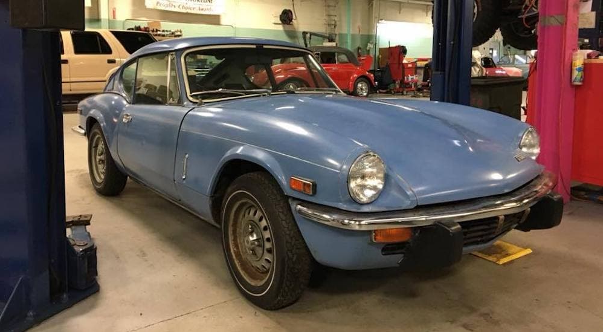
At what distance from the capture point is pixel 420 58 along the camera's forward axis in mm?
20237

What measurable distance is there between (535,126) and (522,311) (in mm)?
2579

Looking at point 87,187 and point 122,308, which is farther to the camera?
point 87,187

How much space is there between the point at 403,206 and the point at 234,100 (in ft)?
4.68

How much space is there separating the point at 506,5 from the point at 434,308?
5.31 meters

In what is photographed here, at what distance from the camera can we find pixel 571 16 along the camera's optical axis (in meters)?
4.28

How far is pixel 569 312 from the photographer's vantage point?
2.52m

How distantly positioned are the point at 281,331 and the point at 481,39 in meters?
5.63

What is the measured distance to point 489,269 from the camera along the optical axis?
3.05 meters

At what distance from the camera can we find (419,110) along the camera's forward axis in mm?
2975

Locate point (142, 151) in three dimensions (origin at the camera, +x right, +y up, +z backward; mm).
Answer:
(-1066, 98, -3525)

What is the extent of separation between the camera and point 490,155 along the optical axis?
2516 millimetres

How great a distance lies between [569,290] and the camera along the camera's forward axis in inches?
109

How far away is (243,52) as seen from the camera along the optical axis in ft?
11.6

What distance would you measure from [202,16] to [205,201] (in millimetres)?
15436

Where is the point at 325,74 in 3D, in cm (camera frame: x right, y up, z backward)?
(18, 67, -385)

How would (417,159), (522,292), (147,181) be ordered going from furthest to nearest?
(147,181), (522,292), (417,159)

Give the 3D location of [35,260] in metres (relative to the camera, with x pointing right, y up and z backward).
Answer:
(-1.22, -0.43, -2.41)

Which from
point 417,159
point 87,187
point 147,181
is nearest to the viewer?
point 417,159

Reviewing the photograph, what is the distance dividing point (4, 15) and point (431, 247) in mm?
2018

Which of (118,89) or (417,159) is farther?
(118,89)

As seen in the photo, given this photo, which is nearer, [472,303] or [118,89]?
[472,303]

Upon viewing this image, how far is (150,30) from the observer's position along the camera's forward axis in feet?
48.8
